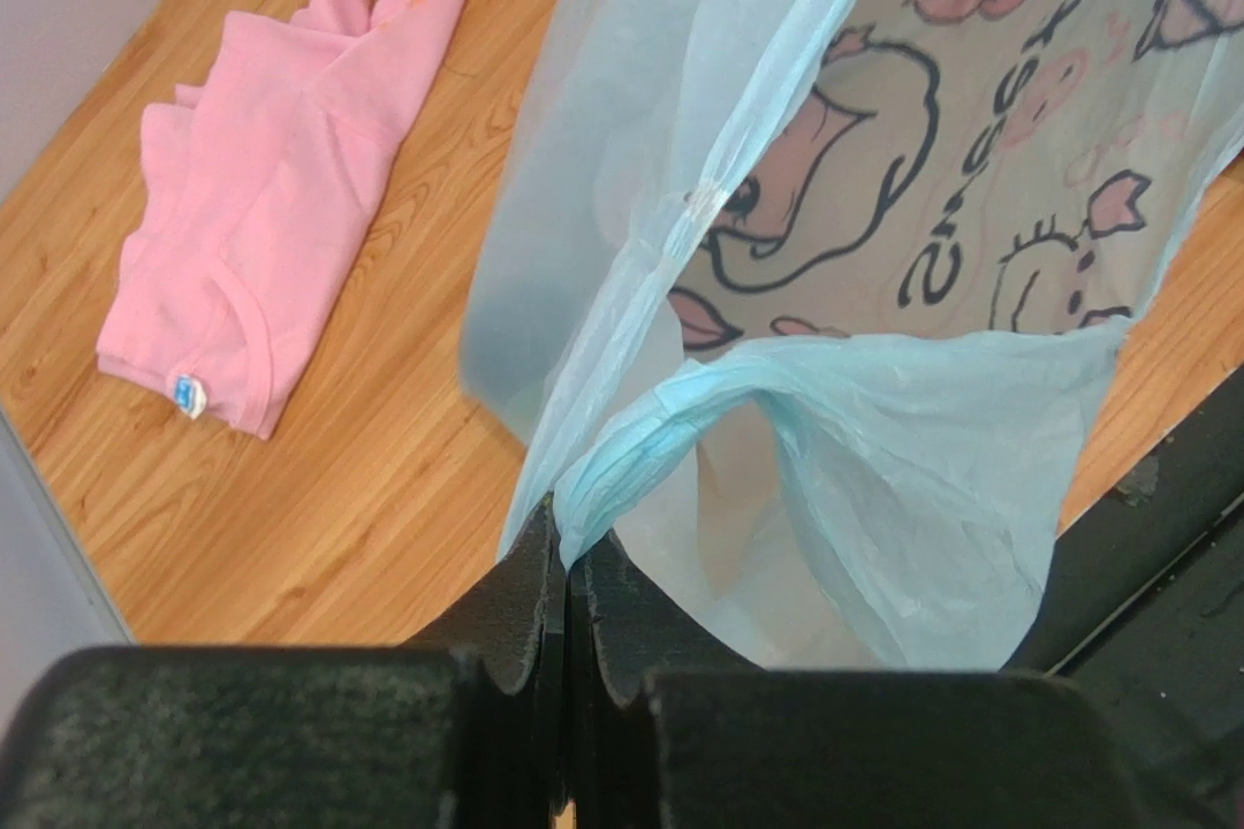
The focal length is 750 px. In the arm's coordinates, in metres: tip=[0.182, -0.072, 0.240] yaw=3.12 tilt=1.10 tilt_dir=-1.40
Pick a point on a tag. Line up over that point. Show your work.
Tag: at (187, 387)
Spot straight below the gripper: (740, 550)
Gap right in the picture ≈ -0.336 m
Gap up in the picture ≈ 0.100 m
Picture right, in the arm's axes = (cos(yaw), sin(yaw)) = (cos(3.12), sin(3.12)) = (-1.000, 0.022)
Picture up, in the arm's axes = (-sin(yaw), cos(yaw)) = (-0.022, -1.000)
Move = gap right × picture right + gap up × picture up = -0.336 × (-1.000, 0.022) + 0.100 × (-0.022, -1.000) = (0.334, -0.107) m
Goal = tip + move = (0.182, -0.072) + (0.334, -0.107) = (0.516, -0.179) m
Distance to move = √(0.334² + (-0.107)²) = 0.351 m
Lined up before the move (within 0.02 m)? 0.351 ≥ 0.02, so no
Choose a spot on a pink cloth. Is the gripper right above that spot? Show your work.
Pink cloth: at (273, 142)
Spot straight below the gripper: (740, 550)
Gap right in the picture ≈ -0.289 m
Gap up in the picture ≈ 0.262 m
Picture right, in the arm's axes = (cos(yaw), sin(yaw)) = (cos(3.12), sin(3.12)) = (-1.000, 0.022)
Picture up, in the arm's axes = (-sin(yaw), cos(yaw)) = (-0.022, -1.000)
Move = gap right × picture right + gap up × picture up = -0.289 × (-1.000, 0.022) + 0.262 × (-0.022, -1.000) = (0.283, -0.268) m
Goal = tip + move = (0.182, -0.072) + (0.283, -0.268) = (0.465, -0.340) m
Distance to move = √(0.283² + (-0.268)²) = 0.390 m
Lined up (within 0.02 m)? 0.390 ≥ 0.02, so no
